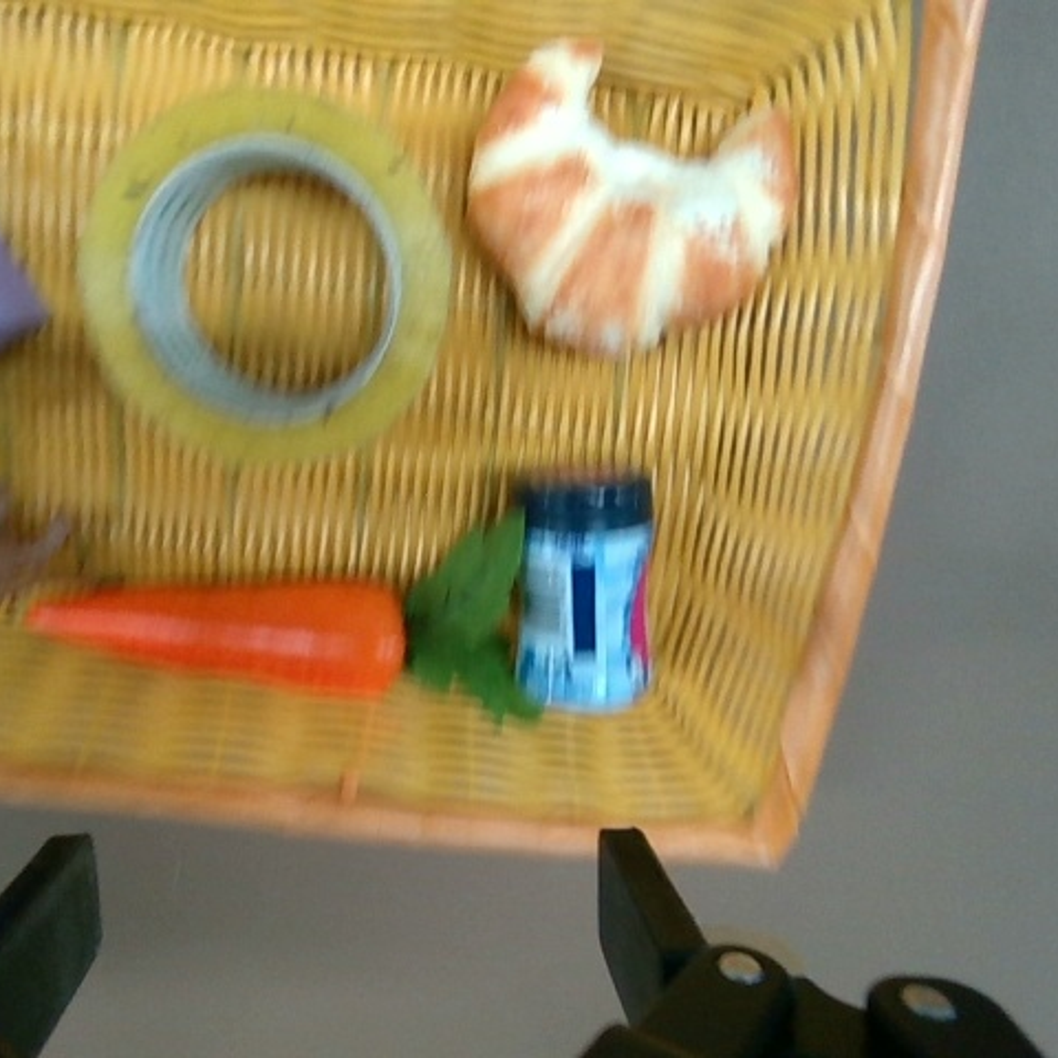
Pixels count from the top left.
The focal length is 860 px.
Placing a thin print of this photo face down on a lightbox and looking down through the paper, which side would the yellow tray @ (765,417) appear on: right or left?
Answer: Left
If you covered the half of the photo that doesn't show the tape, which half would stay visible, left or right?
Answer: Left
